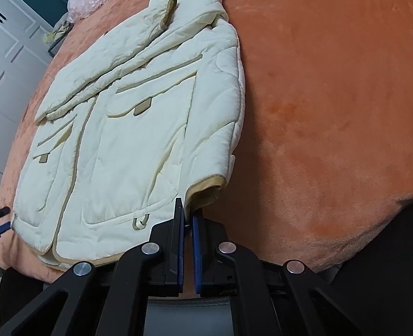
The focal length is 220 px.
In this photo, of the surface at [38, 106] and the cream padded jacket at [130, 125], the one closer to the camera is the cream padded jacket at [130, 125].
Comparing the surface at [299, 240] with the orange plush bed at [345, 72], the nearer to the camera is the surface at [299, 240].
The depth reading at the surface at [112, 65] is 32.7 cm.
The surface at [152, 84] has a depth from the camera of 26.5 cm.
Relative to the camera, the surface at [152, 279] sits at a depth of 7.1 cm.
